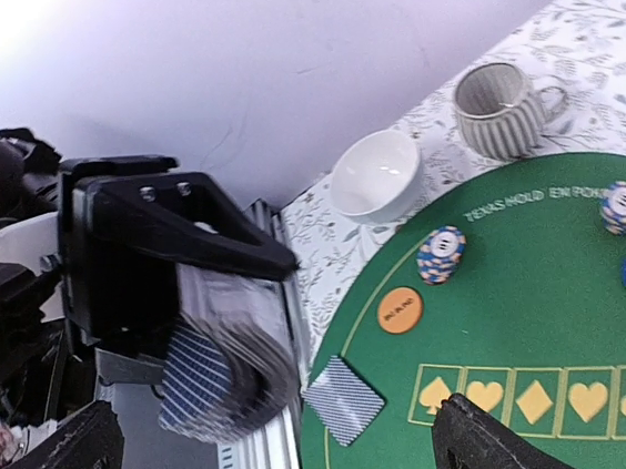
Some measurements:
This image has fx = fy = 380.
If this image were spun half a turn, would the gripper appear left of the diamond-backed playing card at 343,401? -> No
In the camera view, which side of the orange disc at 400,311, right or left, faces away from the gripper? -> Right
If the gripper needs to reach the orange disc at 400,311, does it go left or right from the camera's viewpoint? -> Right
